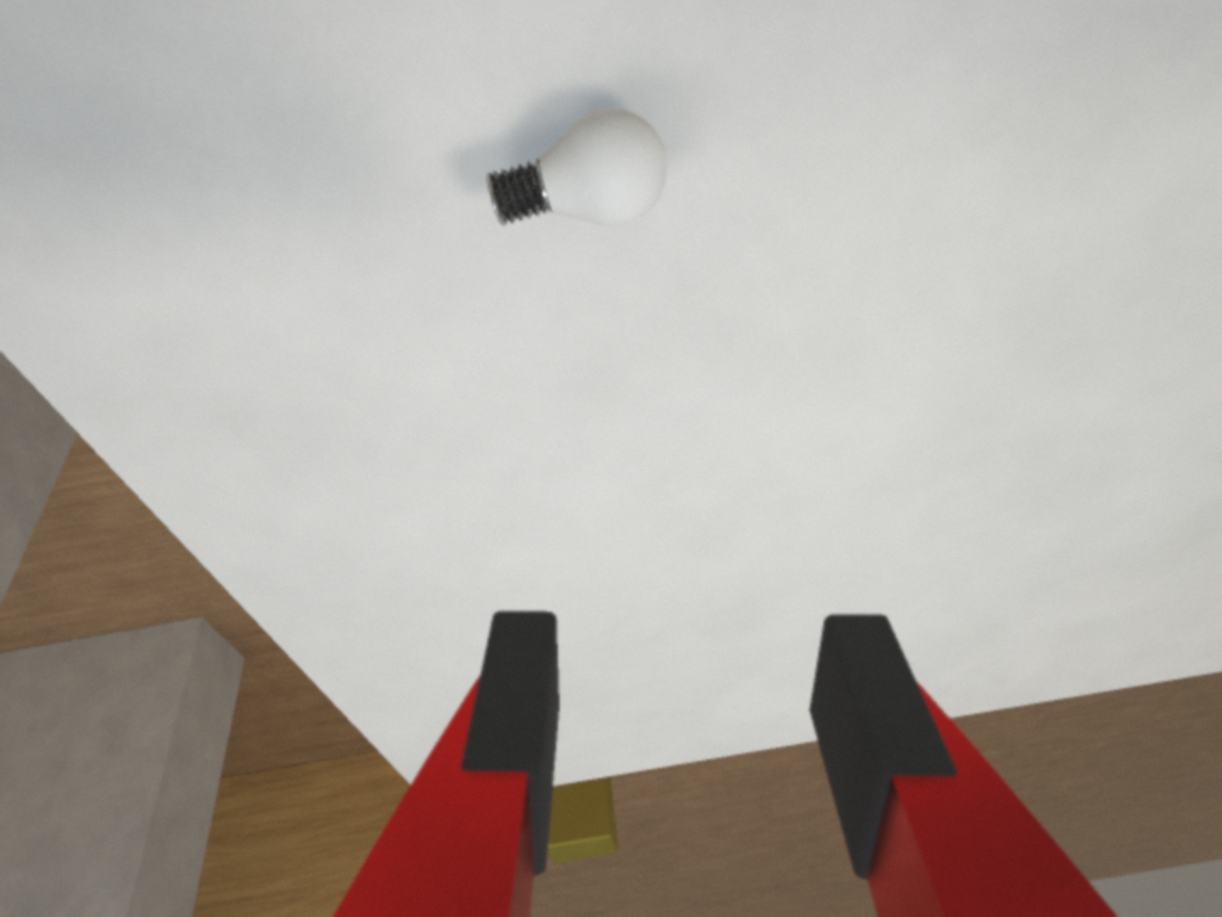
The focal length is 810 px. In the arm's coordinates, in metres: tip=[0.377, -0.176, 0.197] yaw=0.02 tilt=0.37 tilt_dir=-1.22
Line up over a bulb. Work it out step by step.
Bulb: pixel (588, 174)
Where the gripper would land: (601, 224)
Gap right in the image ≈ -0.003 m
Gap up in the image ≈ 0.016 m
Image right, in the arm's axes = (cos(yaw), sin(yaw)) = (cos(0.02), sin(0.02)) = (1.000, 0.020)
Image up, in the arm's axes = (-sin(yaw), cos(yaw)) = (-0.020, 1.000)
Move = gap right × image right + gap up × image up = -0.003 × (1.000, 0.020) + 0.016 × (-0.020, 1.000) = (-0.003, 0.016) m
Goal = tip + move = (0.377, -0.176) + (-0.003, 0.016) = (0.374, -0.160) m
Length of the move = √((-0.003)² + 0.016²) = 0.016 m
Lined up to begin with (within 0.02 m)? 0.016 < 0.02, so yes
